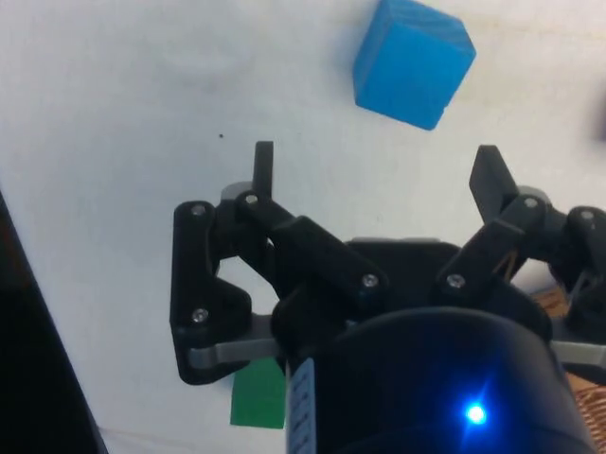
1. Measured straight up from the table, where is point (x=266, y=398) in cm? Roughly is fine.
5
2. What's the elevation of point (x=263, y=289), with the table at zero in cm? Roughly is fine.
0
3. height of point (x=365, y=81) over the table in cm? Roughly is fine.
5
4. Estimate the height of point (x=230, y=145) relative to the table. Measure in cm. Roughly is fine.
0
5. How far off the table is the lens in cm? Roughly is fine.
34
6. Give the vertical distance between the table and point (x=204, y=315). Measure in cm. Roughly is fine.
25
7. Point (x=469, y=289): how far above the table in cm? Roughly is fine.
25
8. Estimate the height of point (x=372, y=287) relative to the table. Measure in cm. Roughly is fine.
25
